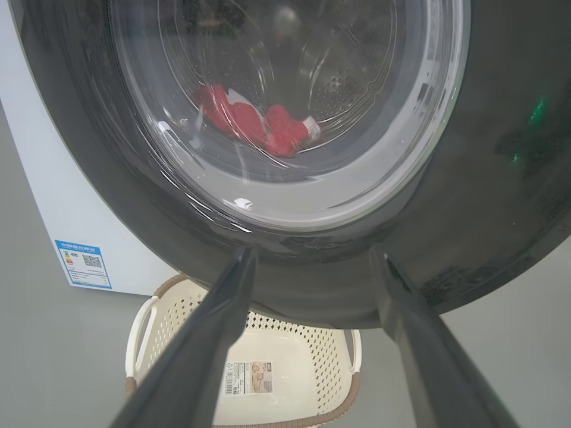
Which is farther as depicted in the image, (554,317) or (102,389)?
(554,317)

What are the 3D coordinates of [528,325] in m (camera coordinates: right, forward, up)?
(0.649, 0.712, -0.301)

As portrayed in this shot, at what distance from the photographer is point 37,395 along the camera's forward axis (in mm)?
432

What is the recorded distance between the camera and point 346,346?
1.442 feet

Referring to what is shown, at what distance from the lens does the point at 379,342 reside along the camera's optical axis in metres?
0.598

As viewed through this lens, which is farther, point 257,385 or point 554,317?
point 554,317

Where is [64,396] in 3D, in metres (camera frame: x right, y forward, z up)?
(-0.323, 0.436, -0.268)

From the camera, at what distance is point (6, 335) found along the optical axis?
0.486 meters

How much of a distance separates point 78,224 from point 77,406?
0.264 metres

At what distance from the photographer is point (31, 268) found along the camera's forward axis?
586mm

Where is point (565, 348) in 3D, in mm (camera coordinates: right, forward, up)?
(729, 674, -352)

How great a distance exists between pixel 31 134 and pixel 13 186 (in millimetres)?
523

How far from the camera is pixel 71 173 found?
396 millimetres

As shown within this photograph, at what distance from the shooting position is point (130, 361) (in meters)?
0.336

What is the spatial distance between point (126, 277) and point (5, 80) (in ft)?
1.103

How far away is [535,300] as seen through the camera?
79.3 centimetres

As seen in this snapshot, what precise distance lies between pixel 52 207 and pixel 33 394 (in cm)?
27.4

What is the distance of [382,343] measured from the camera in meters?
0.595

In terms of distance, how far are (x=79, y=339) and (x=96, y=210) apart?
0.237 meters
